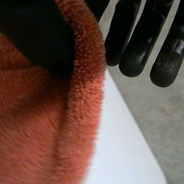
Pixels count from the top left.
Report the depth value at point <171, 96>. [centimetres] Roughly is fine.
62 cm

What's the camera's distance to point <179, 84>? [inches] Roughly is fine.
24 in

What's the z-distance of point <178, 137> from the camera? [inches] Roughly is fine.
25 in

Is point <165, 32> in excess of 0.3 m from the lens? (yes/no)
yes

